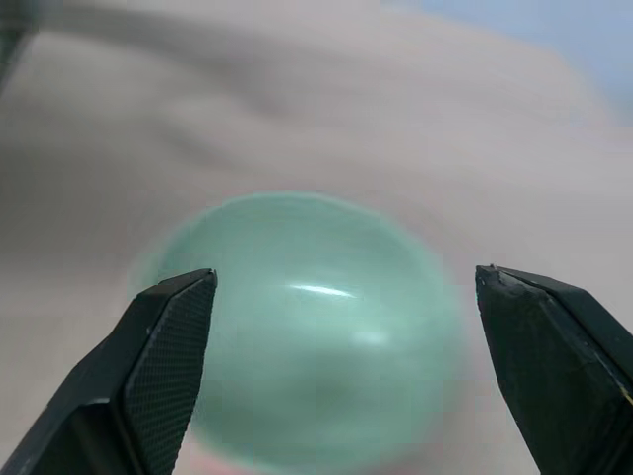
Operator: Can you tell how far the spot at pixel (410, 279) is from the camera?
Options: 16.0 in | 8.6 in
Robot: 8.6 in
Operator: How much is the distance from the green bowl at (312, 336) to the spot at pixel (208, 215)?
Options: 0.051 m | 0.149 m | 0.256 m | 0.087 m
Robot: 0.087 m
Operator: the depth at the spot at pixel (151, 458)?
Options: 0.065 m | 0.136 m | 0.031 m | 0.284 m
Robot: 0.065 m
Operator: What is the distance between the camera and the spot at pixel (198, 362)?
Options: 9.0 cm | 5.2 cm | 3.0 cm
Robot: 9.0 cm
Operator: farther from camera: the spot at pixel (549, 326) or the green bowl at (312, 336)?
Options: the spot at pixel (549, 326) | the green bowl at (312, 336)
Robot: the green bowl at (312, 336)
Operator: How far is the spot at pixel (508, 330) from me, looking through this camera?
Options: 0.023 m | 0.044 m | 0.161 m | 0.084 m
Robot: 0.084 m
